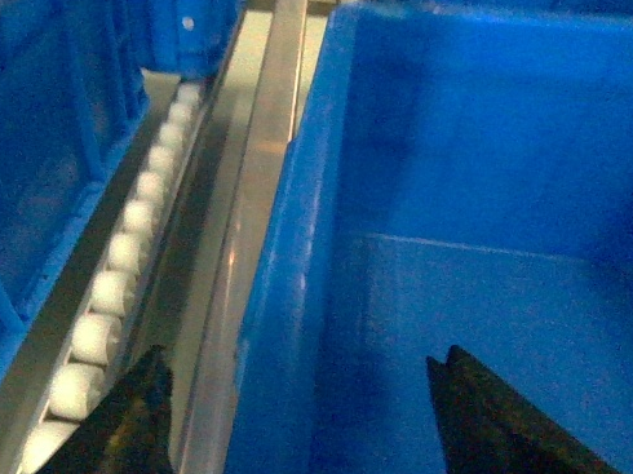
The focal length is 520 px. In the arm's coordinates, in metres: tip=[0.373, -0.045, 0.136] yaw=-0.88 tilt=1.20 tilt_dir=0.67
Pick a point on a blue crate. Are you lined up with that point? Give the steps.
Blue crate: at (469, 200)
Going straight down, the gripper lands at: (301, 397)
Gap right in the image ≈ 0.128 m
Gap up in the image ≈ 0.181 m
Image right, in the arm's axes = (cos(yaw), sin(yaw)) = (cos(-0.88), sin(-0.88)) = (0.637, -0.771)
Image up, in the arm's axes = (-sin(yaw), cos(yaw)) = (0.771, 0.637)
Move = gap right * image right + gap up * image up = 0.128 * (0.637, -0.771) + 0.181 * (0.771, 0.637) = (0.221, 0.017) m
Target = tip + move = (0.373, -0.045) + (0.221, 0.017) = (0.594, -0.028) m
Distance to move = sqrt(0.221^2 + 0.017^2) = 0.222 m
Lined up (within 0.02 m)? 0.222 >= 0.02, so no
